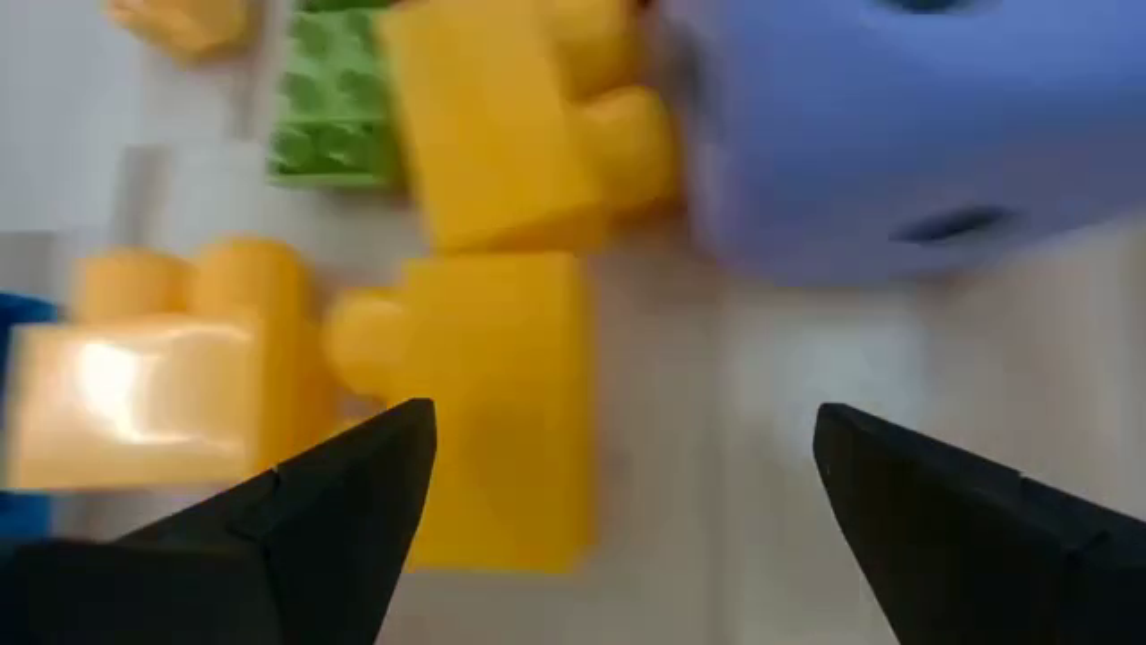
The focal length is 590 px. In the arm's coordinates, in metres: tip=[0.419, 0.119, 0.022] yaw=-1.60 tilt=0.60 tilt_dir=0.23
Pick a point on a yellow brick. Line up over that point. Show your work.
Yellow brick: pixel (504, 395)
Where the gripper would land: (641, 429)
Offset right in the image ≈ -0.025 m
Offset up in the image ≈ 0.005 m
Image right, in the arm's axes = (cos(yaw), sin(yaw)) = (cos(-1.60), sin(-1.60)) = (-0.029, -1.000)
Image up, in the arm's axes = (-sin(yaw), cos(yaw)) = (1.000, -0.029)
Move = offset right × image right + offset up × image up = -0.025 × (-0.029, -1.000) + 0.005 × (1.000, -0.029) = (0.006, 0.025) m
New position = tip + move = (0.419, 0.119) + (0.006, 0.025) = (0.425, 0.144) m
Distance to move = √(0.006² + 0.025²) = 0.026 m
Lined up to begin with (within 0.02 m)? 0.026 ≥ 0.02, so no
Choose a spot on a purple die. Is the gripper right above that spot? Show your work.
Purple die: pixel (894, 124)
Where the gripper would land: (641, 429)
Offset right in the image ≈ 0.037 m
Offset up in the image ≈ 0.034 m
Image right, in the arm's axes = (cos(yaw), sin(yaw)) = (cos(-1.60), sin(-1.60)) = (-0.029, -1.000)
Image up, in the arm's axes = (-sin(yaw), cos(yaw)) = (1.000, -0.029)
Move = offset right × image right + offset up × image up = 0.037 × (-0.029, -1.000) + 0.034 × (1.000, -0.029) = (0.033, -0.038) m
New position = tip + move = (0.419, 0.119) + (0.033, -0.038) = (0.452, 0.081) m
Distance to move = √(0.033² + (-0.038)²) = 0.050 m
Lined up (within 0.02 m)? 0.050 ≥ 0.02, so no
